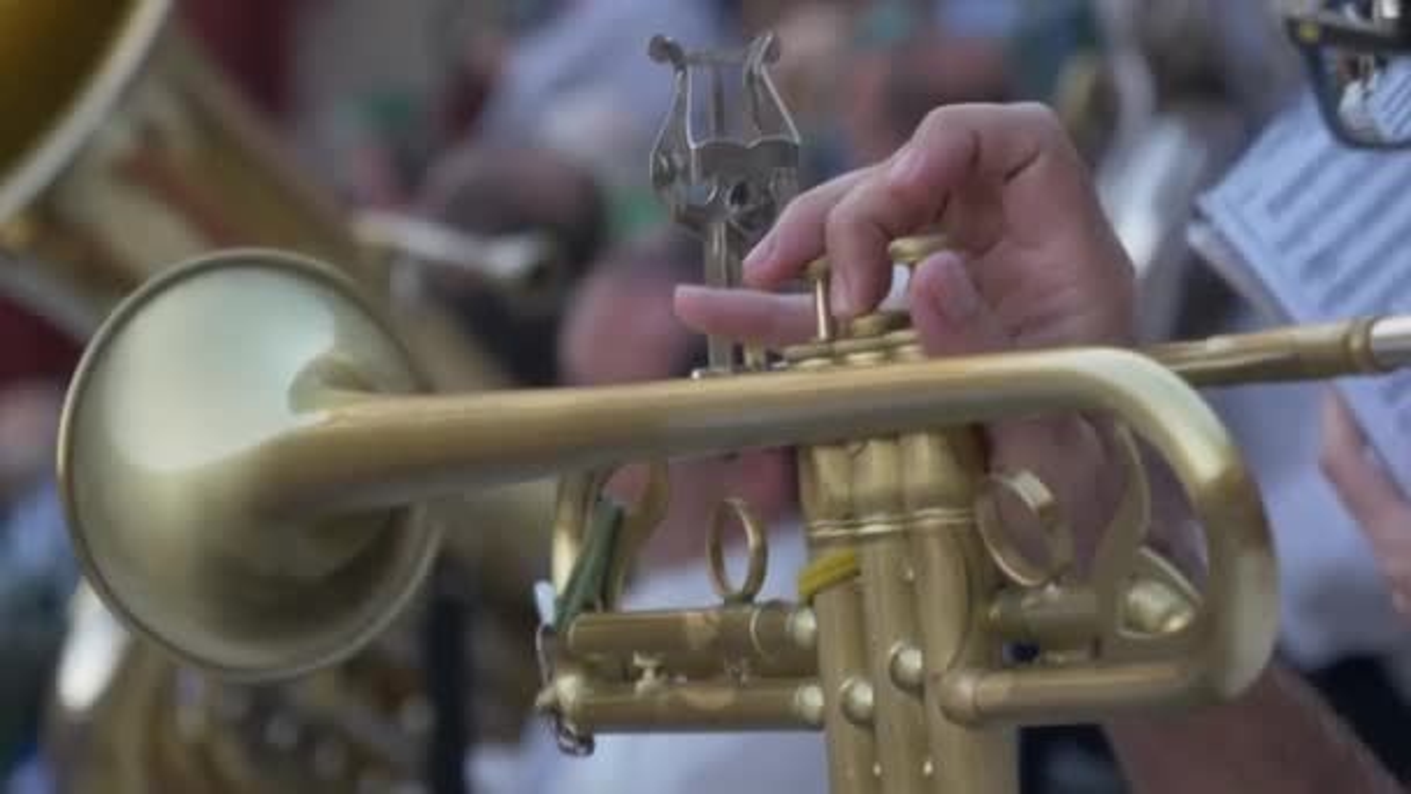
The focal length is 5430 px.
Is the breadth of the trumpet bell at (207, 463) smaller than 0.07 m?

no

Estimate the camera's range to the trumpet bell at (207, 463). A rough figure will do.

~1.6 m

